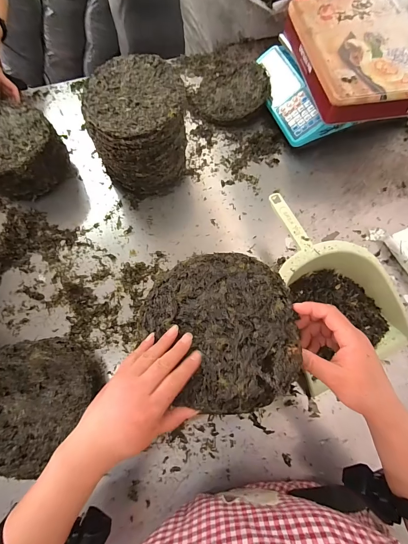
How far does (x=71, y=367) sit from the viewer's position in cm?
46.5

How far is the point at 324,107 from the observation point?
0.606 m

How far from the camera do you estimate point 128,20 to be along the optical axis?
4.248ft

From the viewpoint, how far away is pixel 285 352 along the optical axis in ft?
0.980

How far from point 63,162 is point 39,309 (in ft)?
1.223

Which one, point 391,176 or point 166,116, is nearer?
point 166,116

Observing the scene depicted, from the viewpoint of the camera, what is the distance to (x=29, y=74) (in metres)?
1.565

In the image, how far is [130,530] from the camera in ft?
1.345

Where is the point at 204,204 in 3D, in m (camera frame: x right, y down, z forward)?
(0.002, -0.162, 0.664)

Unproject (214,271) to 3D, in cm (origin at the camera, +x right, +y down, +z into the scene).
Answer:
(1.5, -0.1, 37.7)

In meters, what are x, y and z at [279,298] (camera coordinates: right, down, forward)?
(0.092, 0.033, 0.339)

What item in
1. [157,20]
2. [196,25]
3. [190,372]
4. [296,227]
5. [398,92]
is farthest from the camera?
[157,20]

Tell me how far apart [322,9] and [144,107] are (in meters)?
0.565

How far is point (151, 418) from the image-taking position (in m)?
0.268

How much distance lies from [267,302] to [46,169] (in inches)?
23.41

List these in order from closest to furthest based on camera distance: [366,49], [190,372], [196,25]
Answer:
[190,372]
[366,49]
[196,25]

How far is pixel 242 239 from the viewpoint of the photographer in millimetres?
622

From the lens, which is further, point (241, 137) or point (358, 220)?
point (241, 137)

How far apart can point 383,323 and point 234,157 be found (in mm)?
519

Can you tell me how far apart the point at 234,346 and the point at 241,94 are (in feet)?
2.437

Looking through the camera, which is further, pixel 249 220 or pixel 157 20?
pixel 157 20

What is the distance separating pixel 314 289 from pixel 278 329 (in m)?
0.259

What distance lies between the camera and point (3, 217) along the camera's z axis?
2.149 feet
